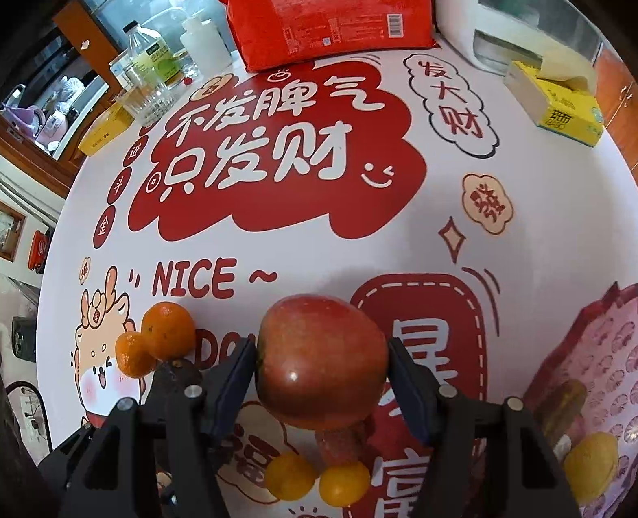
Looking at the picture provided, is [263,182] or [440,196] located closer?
[440,196]

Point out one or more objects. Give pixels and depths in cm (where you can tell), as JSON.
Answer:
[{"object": "red apple", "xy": [318, 358], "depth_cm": 8.4}, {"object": "patterned pink tray", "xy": [615, 346]}]

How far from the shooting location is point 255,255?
0.182 m

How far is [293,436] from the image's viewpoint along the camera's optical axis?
135 mm

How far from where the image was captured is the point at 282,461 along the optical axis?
112 mm

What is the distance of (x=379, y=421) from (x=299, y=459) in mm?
56

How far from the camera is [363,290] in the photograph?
6.28 inches

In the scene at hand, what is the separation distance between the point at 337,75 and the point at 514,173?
0.230 metres

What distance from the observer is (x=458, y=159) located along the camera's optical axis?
0.180 m

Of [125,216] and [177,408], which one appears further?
[125,216]

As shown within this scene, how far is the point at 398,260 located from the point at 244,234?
117 mm

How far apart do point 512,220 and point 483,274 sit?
0.059 meters

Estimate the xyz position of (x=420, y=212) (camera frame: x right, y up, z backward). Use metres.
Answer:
(0.074, 0.035, -0.170)

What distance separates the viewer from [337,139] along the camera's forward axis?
8.15 inches

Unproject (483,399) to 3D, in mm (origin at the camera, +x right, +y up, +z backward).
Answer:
(111, -92, -119)

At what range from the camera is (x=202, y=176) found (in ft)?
0.737

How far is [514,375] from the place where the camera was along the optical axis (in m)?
0.119
